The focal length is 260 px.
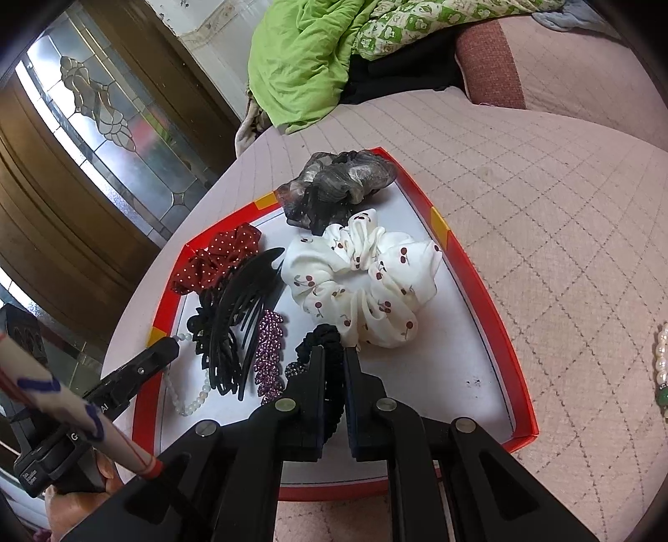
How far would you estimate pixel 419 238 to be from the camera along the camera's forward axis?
0.558 feet

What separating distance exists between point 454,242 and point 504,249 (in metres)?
0.053

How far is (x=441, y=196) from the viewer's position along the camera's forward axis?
193mm

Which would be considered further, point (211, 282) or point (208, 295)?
point (211, 282)

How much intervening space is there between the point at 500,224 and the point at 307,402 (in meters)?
0.172

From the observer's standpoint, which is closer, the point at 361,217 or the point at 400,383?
the point at 400,383

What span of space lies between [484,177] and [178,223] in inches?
35.42

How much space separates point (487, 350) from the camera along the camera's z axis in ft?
0.358

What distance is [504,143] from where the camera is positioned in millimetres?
202

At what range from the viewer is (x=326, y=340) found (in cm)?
12.6

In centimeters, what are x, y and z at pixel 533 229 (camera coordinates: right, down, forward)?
(14.5, -4.2, 13.7)

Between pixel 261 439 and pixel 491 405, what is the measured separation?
3.96 inches

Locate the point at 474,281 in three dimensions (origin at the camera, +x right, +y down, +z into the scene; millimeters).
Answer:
(70, -3, 111)

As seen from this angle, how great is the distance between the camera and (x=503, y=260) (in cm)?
13.7

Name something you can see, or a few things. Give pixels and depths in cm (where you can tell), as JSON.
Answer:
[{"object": "red tray", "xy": [468, 268], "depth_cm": 11.4}, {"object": "black hair tie", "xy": [330, 375]}, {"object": "pearl bracelet", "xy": [661, 367]}]

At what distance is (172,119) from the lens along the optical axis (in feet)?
2.083

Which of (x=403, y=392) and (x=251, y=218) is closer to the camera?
(x=403, y=392)

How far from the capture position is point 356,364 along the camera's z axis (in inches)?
4.03
